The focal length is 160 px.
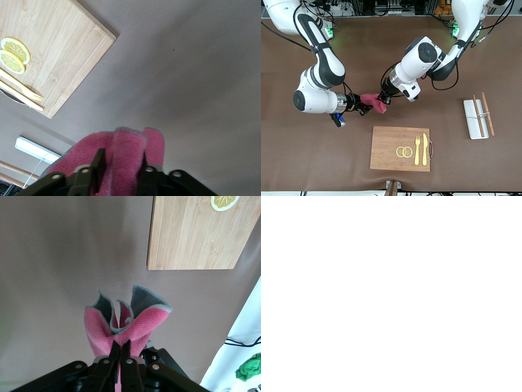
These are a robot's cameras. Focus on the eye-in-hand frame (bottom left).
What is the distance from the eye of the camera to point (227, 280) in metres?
0.466

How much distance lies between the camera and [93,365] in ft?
0.399

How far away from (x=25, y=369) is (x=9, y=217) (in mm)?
577

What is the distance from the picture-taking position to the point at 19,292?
1.337 ft

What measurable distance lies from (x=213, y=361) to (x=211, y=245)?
629 mm

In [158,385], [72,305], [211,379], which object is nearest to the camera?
[158,385]

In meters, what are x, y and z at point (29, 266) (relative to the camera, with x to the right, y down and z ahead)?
(-0.242, -0.068, 0.369)

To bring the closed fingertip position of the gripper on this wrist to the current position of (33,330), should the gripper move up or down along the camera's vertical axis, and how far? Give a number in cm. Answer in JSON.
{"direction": "down", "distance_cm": 4.9}

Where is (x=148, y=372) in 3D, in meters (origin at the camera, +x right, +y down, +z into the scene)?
(0.012, 0.053, 0.109)

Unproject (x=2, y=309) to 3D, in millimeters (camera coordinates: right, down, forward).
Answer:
(-357, 37, 432)

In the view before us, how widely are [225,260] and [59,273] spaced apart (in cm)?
43.0

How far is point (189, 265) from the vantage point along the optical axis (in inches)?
16.30

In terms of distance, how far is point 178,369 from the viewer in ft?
0.935

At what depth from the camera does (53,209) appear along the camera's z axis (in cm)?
30.5

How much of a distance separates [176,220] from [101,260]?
190 mm

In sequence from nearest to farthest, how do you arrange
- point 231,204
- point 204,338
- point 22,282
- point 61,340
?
point 231,204 → point 22,282 → point 61,340 → point 204,338

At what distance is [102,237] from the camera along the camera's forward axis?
348 millimetres

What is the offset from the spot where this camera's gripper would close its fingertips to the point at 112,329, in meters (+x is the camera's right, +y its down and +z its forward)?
(-0.011, -0.026, 0.007)

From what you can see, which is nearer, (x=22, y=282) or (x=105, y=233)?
(x=105, y=233)

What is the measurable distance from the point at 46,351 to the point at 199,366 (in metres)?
0.705

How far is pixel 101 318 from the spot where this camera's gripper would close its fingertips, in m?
0.055

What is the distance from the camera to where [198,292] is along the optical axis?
48.0 centimetres

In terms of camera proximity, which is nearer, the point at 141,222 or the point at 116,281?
the point at 141,222

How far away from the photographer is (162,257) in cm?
39.2

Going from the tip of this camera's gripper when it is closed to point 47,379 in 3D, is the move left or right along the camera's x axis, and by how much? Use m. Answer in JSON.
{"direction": "left", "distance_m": 0.042}

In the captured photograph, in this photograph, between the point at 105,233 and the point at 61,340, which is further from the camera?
the point at 61,340

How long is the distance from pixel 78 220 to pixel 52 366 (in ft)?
1.898
